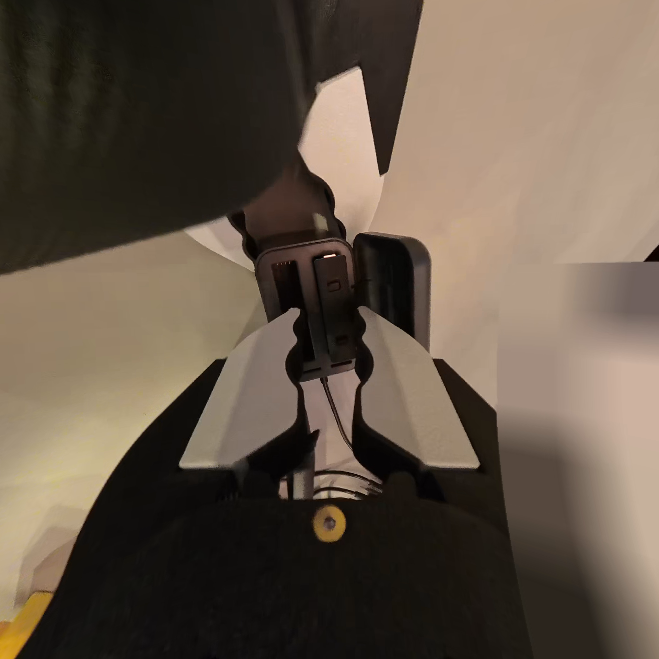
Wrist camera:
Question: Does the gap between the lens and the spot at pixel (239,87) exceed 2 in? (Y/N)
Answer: N

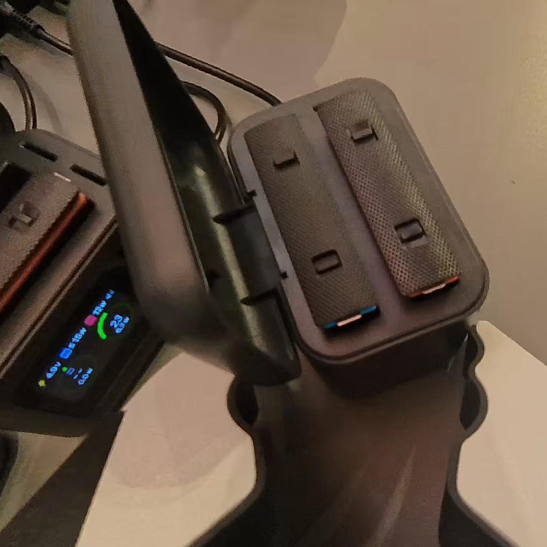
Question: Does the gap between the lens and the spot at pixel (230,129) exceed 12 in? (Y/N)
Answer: N

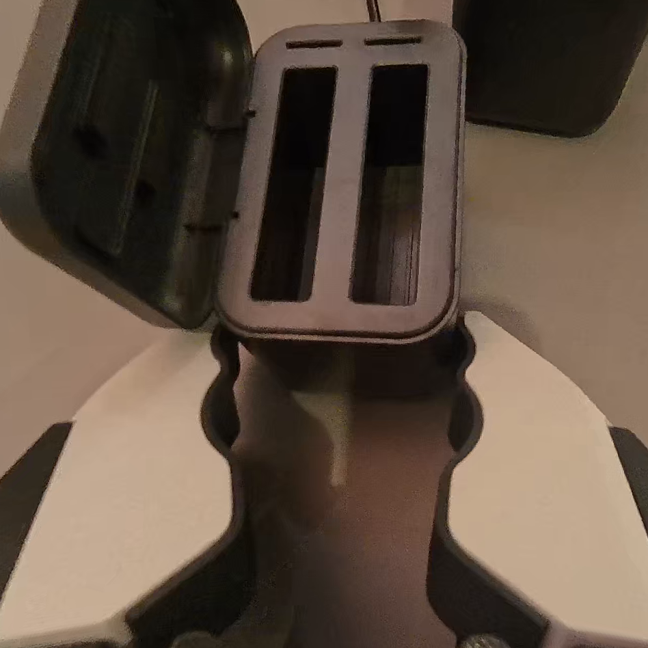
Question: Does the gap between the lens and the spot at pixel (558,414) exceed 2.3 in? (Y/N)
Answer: Y

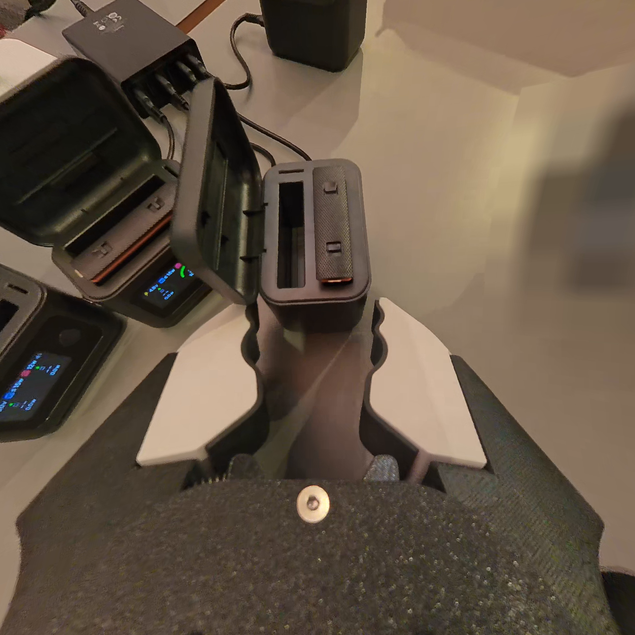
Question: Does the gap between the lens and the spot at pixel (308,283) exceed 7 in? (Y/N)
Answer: N

